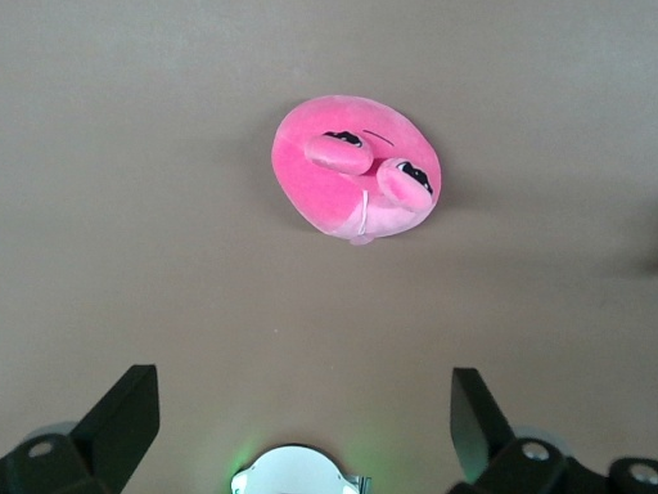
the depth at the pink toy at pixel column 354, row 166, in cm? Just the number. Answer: 43.6
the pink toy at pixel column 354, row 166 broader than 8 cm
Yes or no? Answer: Yes.
